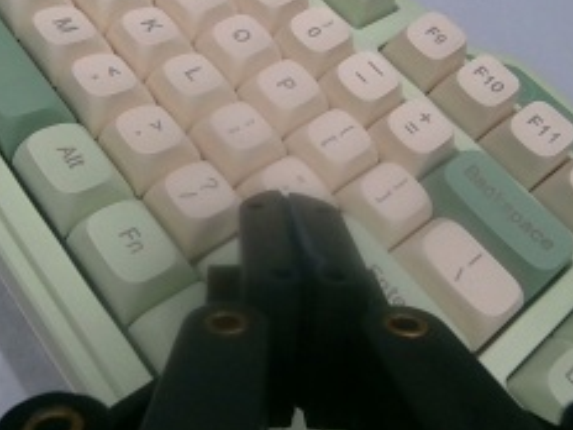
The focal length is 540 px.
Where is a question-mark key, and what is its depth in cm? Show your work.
Position in the image: (196, 196)
Endpoints: (172, 174), (224, 240)
Apparent size = sqrt((224 - 172)**2 + (240 - 174)**2) = 84 px
Physical size ~ 1.8 cm
Distance from the camera = focal length * physical size / apparent size = 540 * 1.8 / 84 = 11.6 cm
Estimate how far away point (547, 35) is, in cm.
23.3
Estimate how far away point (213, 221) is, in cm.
11.1
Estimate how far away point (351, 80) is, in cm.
13.6
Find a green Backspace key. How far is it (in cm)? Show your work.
Position in the image: (497, 216)
Endpoints: (443, 165), (556, 276)
Apparent size = sqrt((556 - 443)**2 + (276 - 165)**2) = 158 px
Physical size ~ 3.5 cm
Distance from the camera = focal length * physical size / apparent size = 540 * 3.5 / 158 = 12.0 cm
